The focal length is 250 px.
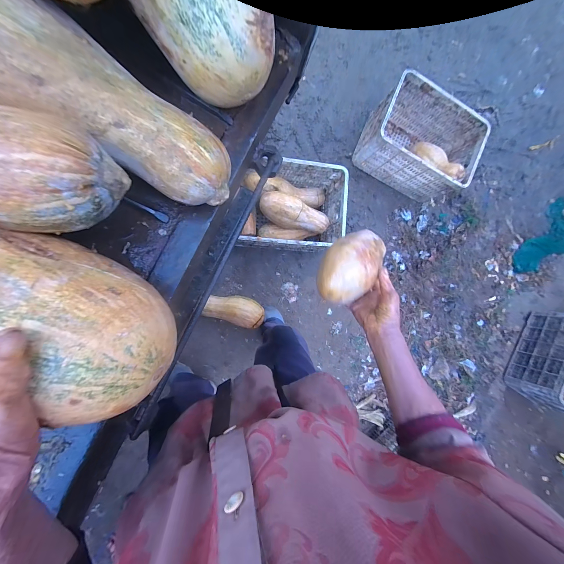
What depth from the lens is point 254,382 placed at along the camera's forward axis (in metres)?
0.47

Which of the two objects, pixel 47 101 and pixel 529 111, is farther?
pixel 529 111

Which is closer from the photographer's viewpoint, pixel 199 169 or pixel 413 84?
pixel 199 169

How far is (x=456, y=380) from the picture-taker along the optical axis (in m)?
1.53

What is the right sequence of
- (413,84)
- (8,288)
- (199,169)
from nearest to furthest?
1. (8,288)
2. (199,169)
3. (413,84)

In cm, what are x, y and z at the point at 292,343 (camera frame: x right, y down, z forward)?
(3.9, 21.9, 89.3)

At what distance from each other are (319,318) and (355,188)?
0.75 metres

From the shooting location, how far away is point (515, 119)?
5.308 ft

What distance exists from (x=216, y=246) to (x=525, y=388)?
2.09 meters

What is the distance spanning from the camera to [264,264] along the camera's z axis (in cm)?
128.7

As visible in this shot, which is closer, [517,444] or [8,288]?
[8,288]

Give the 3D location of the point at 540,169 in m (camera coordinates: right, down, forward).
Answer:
(1.709, -0.745, 1.640)

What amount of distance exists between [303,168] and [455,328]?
54.89 inches

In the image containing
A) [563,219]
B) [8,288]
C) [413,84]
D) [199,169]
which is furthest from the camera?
[563,219]

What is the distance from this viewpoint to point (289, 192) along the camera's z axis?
45.33 inches

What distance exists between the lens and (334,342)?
1.40 m

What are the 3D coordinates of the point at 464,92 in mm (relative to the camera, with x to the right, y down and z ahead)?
(1063, -1108, 1451)

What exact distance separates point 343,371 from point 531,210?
1.63 meters

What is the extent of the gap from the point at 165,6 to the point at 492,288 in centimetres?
203.9

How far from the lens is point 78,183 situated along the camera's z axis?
18.9 centimetres

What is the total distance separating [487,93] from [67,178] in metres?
2.12

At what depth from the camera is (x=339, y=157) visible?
53.32 inches

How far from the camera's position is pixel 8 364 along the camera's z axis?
0.14 meters
